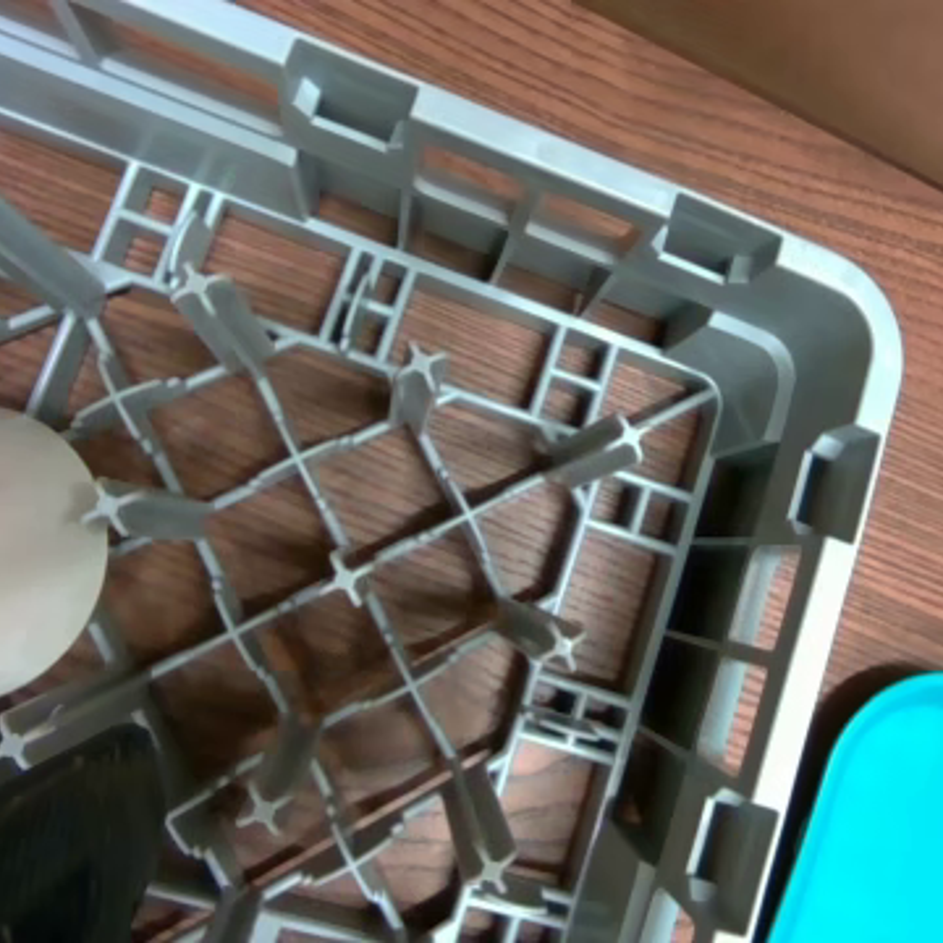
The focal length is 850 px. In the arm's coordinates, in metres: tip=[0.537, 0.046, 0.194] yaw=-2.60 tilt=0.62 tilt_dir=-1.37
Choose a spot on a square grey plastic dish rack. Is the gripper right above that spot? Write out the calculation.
Square grey plastic dish rack: pixel (771, 352)
Spot straight below the gripper: (435, 643)
Gap right in the image ~ 0.093 m
Gap up in the image ~ 0.089 m
Image right, in the arm's axes = (cos(yaw), sin(yaw)) = (cos(-2.60), sin(-2.60)) = (-0.857, -0.516)
Image up, in the arm's axes = (-sin(yaw), cos(yaw)) = (0.516, -0.857)
Move = gap right * image right + gap up * image up = 0.093 * (-0.857, -0.516) + 0.089 * (0.516, -0.857) = (-0.034, -0.124) m
New position = tip + move = (0.537, 0.046) + (-0.034, -0.124) = (0.503, -0.078) m
Length of the move = sqrt((-0.034)**2 + (-0.124)**2) = 0.129 m
Lined up (within 0.02 m)? 0.129 >= 0.02, so no
